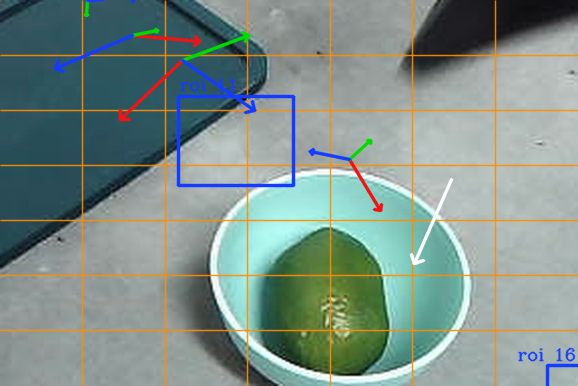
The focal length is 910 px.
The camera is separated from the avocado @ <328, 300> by 42cm.
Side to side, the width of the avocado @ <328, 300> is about 6cm.
